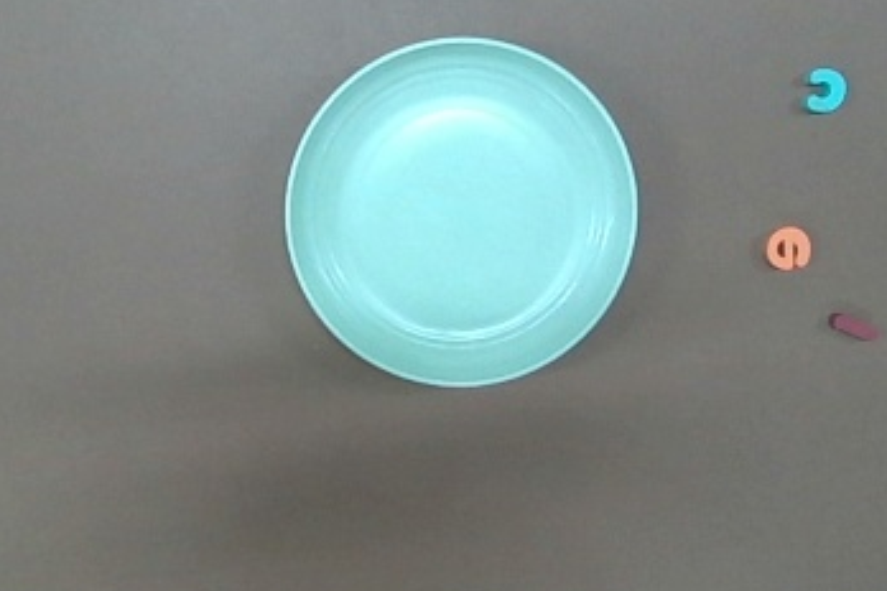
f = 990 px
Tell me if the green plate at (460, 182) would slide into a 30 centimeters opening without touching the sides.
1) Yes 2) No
1

